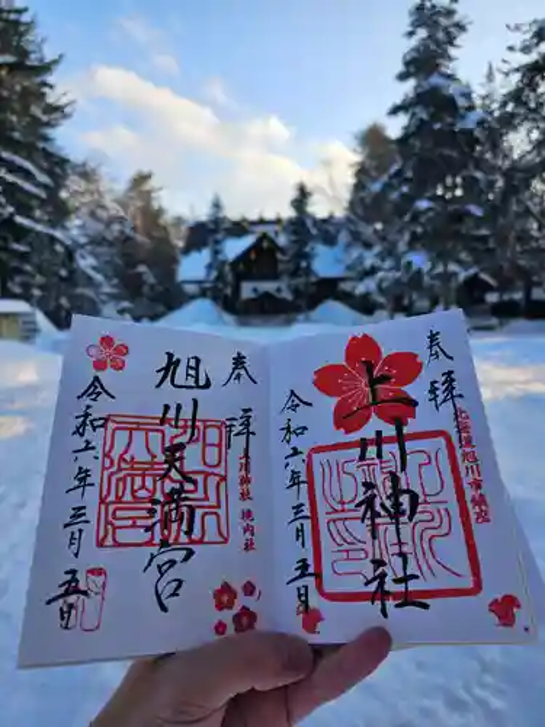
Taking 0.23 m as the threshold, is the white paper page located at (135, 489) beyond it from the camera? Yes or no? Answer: yes
